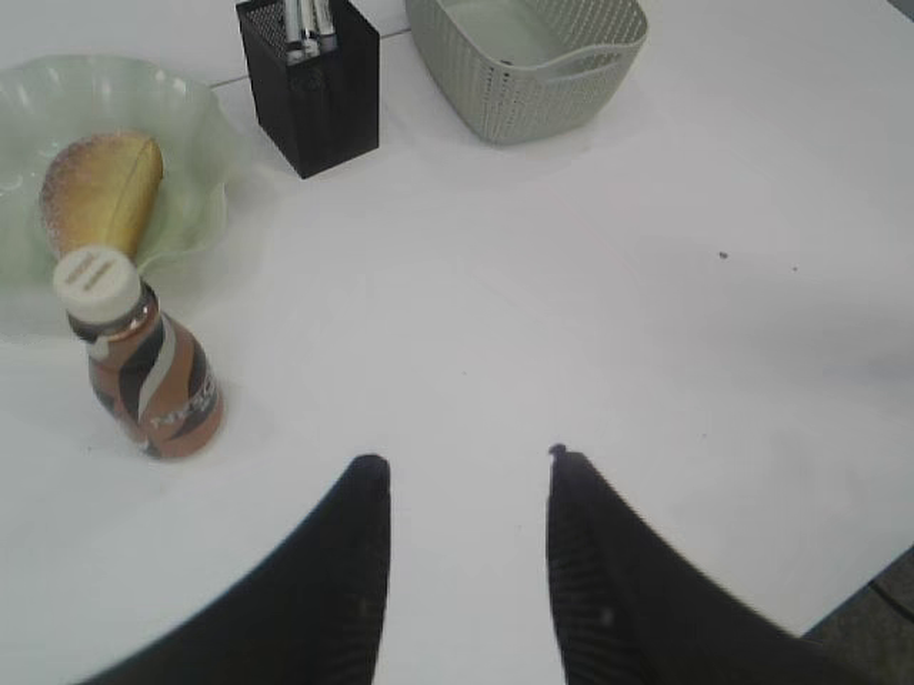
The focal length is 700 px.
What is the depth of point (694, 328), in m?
0.52
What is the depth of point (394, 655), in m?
0.39
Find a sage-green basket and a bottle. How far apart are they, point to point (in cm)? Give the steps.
Sage-green basket: pixel (493, 63), depth ≈ 50.2 cm
Bottle: pixel (150, 374), depth ≈ 34.7 cm
Difference across the image ≈ 27.3 cm
Depth difference = 50.2 - 34.7 = 15.5 cm
Straight-line distance = √(difference across the image² + depth difference²) = √(27.3² + 15.5²) = 31.4 cm
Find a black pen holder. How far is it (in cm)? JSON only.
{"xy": [316, 103], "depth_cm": 49.2}
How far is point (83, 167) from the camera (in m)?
0.45
